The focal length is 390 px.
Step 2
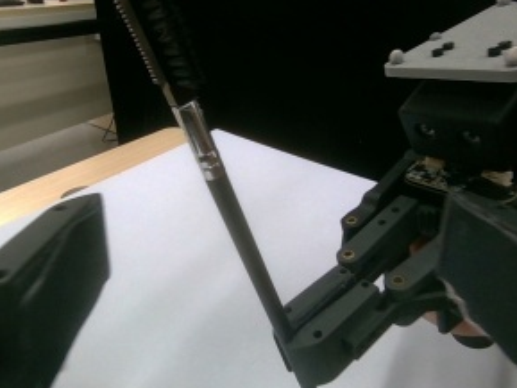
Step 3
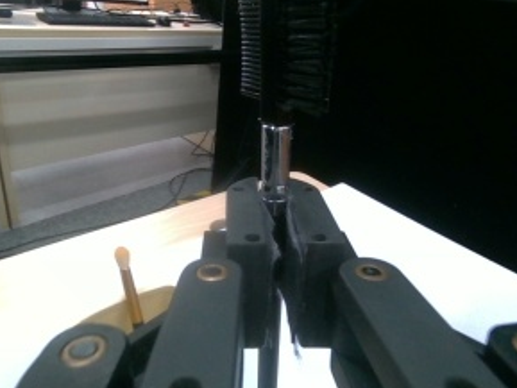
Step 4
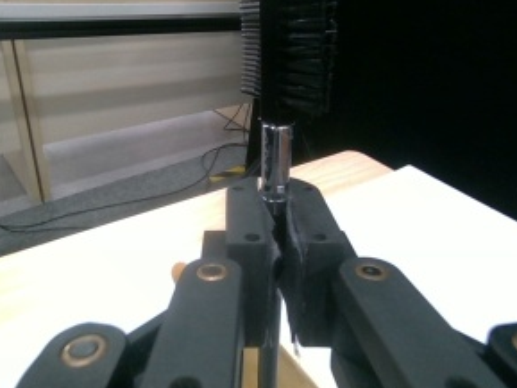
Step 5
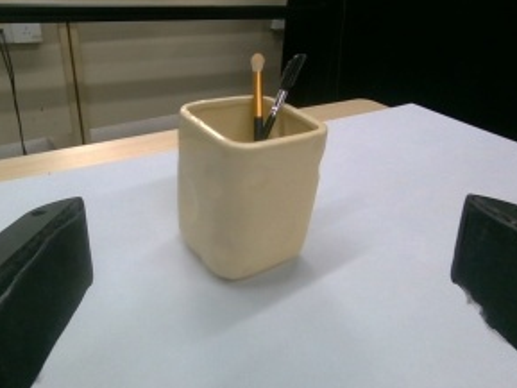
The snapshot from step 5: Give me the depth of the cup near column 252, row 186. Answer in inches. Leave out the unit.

9.2

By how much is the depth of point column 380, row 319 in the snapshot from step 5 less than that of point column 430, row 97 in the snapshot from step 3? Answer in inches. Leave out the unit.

33.7

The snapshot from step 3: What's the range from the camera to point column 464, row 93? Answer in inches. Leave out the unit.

41.7

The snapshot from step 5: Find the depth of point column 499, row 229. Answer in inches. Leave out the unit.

3.3

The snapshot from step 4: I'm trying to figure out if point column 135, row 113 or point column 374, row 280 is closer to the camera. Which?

point column 374, row 280

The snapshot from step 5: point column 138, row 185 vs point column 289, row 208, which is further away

point column 138, row 185

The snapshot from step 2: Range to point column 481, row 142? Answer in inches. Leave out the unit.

6.2

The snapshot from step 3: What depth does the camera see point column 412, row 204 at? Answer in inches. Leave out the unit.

49.2

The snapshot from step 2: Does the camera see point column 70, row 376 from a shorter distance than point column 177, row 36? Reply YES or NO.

NO

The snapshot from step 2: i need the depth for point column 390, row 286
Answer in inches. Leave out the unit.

5.5

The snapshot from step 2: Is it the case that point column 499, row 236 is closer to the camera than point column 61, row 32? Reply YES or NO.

YES

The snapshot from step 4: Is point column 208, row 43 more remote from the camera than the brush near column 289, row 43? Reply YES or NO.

YES

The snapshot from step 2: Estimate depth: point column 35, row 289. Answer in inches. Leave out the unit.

2.6

